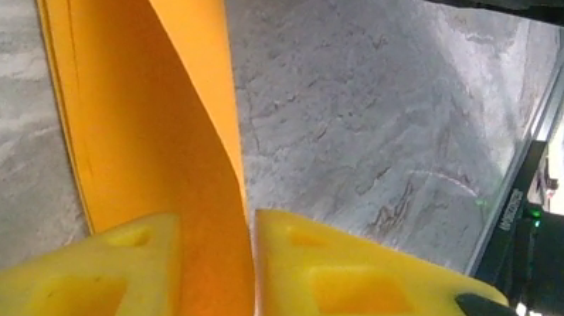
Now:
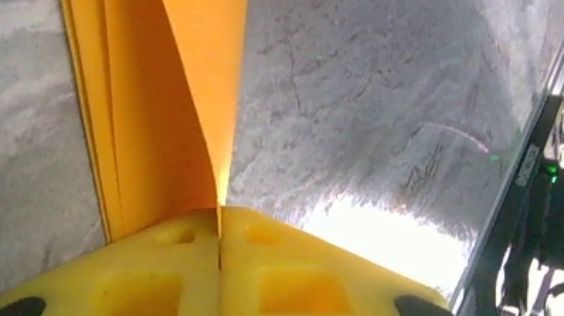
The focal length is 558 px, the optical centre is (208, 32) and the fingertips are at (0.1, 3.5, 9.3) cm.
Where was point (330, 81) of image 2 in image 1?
[289, 124]
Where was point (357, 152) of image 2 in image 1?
[320, 190]
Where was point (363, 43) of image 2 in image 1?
[322, 89]
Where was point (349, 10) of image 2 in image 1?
[306, 59]
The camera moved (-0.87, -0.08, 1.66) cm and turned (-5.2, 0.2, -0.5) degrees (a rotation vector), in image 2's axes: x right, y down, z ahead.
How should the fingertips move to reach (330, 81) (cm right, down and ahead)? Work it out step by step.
Match in image 1: (289, 124)
Lens distortion: small
Without the rotation = (289, 124) rotated by (5.2, -0.2, 0.5) degrees = (286, 73)
Shift in x = 286 - 330 = -44 px
Pixels from centre = 286 - 208 = 78 px
Depth = (focal length * move right - pixels from centre * move ahead) / shift = (558 * (-0.87) - 78 * 1.66) / (-44) = (-485.46 - 129.48) / (-44) = -614.94 / (-44) = 14.0 cm
Right of the camera = (x - centre x) * depth / focal length = (330 - 208) * 14.0 / 558 = 3.1 cm
Down from the camera = (y - centre y) * depth / focal length = (81 - 32) * 14.0 / 558 = 1.2 cm
From the fingertips = (right, down, depth) - fingertips = (3.1, 1.2, 14.0) - (0.1, 3.5, 9.3) = (3.0, -2.3, 4.7) cm
Between the fingers? no
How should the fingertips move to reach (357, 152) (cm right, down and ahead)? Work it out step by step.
Match in image 1: (320, 190)
Lens distortion: small
Without the rotation = (320, 190) rotated by (5.2, -0.2, 0.5) degrees = (314, 137)
Shift in x = 314 - 357 = -43 px
Pixels from centre = 314 - 208 = 106 px
Depth = (focal length * move right - pixels from centre * move ahead) / shift = (558 * (-0.87) - 106 * 1.66) / (-43) = (-485.46 - 175.96) / (-43) = -661.42 / (-43) = 15.4 cm
Right of the camera = (x - centre x) * depth / focal length = (357 - 208) * 15.4 / 558 = 4.1 cm
Down from the camera = (y - centre y) * depth / focal length = (152 - 32) * 15.4 / 558 = 3.3 cm
From the fingertips = (right, down, depth) - fingertips = (4.1, 3.3, 15.4) - (0.1, 3.5, 9.3) = (4.0, -0.2, 6.1) cm
Between the fingers? no
